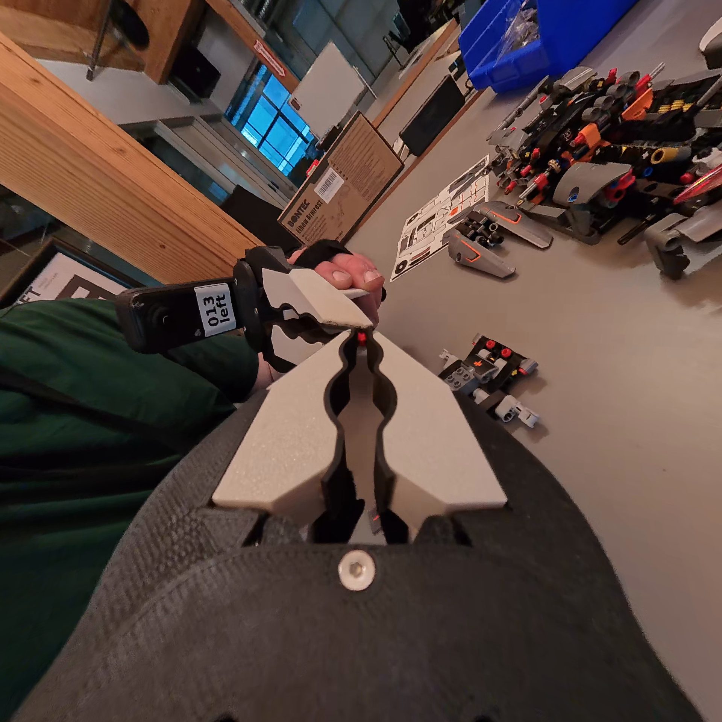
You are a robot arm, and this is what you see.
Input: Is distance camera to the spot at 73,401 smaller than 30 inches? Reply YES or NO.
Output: YES.
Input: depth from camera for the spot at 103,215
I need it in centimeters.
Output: 61.7 centimeters.
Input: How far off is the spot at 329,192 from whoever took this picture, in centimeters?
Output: 68.6 centimeters.
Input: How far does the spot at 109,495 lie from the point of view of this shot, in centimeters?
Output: 26.2 centimeters.
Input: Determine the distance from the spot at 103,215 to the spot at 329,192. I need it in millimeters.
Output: 468 millimeters.
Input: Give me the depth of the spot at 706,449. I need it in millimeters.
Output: 123 millimeters.
